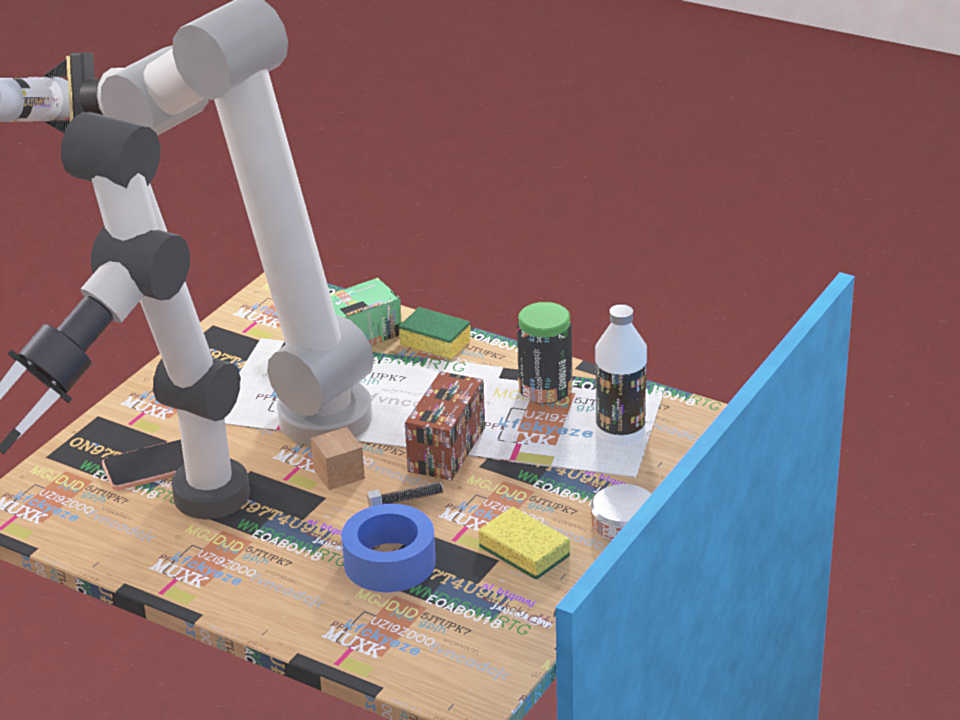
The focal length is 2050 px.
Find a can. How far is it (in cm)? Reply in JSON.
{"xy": [615, 508], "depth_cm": 259.0}
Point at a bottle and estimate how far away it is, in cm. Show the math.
Position in the image: (33, 99)
Endpoints: (35, 78), (35, 120)
Apparent span = 120 - 78 = 42 px
Physical span: about 5.8 cm
Depth = focal length * physical span / apparent span = 2050 * 5.8 / 42 = 283.1 cm
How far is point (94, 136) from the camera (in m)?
2.278
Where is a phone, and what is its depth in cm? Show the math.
Position in the image: (144, 465)
Endpoints: (107, 475), (182, 456)
Apparent span = sqrt((182 - 107)^2 + (475 - 456)^2) = 77 px
Physical span: about 10.2 cm
Depth = focal length * physical span / apparent span = 2050 * 10.2 / 77 = 271.6 cm
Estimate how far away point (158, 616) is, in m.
2.518
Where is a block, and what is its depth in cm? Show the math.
Position in the image: (337, 458)
Endpoints: (329, 432), (346, 484)
Apparent span = sqrt((346 - 329)^2 + (484 - 432)^2) = 55 px
Physical span: about 7.3 cm
Depth = focal length * physical span / apparent span = 2050 * 7.3 / 55 = 272.1 cm
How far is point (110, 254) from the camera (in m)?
2.286
